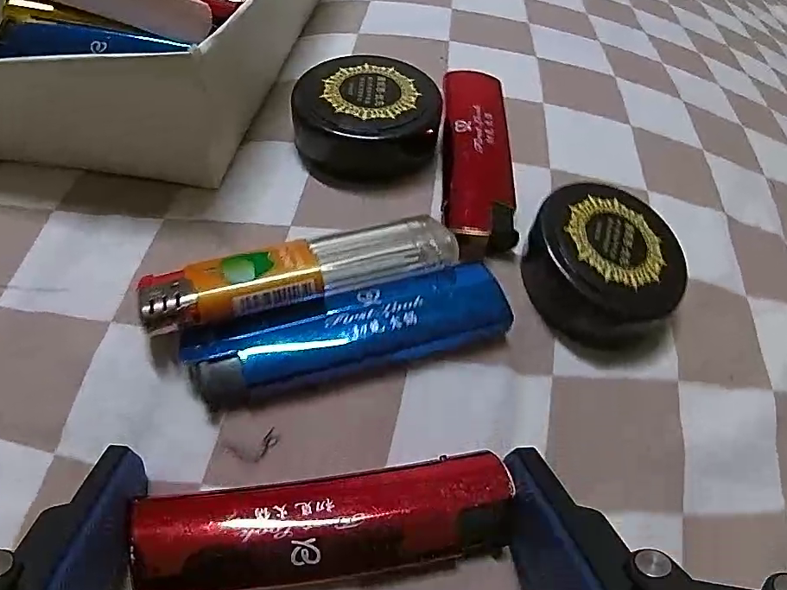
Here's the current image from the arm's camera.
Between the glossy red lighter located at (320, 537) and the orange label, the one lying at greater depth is the orange label.
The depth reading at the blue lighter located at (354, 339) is 122 millimeters.
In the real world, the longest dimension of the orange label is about 29 millimeters.
